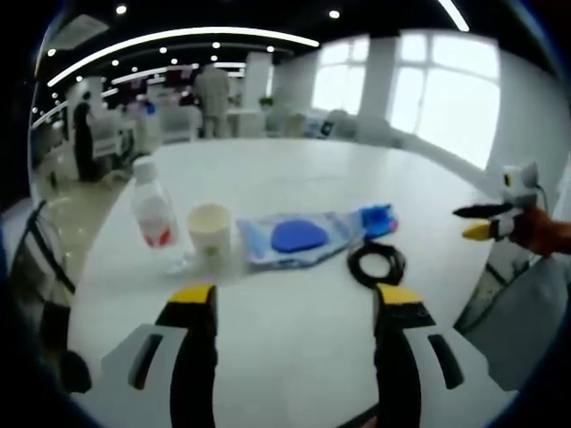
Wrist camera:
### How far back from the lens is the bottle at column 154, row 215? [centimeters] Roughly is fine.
~18 cm

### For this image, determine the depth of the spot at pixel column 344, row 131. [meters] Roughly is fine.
~2.31 m

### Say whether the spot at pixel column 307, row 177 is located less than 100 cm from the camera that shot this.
Yes

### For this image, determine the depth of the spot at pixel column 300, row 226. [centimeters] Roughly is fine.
~36 cm

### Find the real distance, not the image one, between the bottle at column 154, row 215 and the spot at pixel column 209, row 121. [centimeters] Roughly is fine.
~246 cm

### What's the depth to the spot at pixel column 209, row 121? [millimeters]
~2132 mm

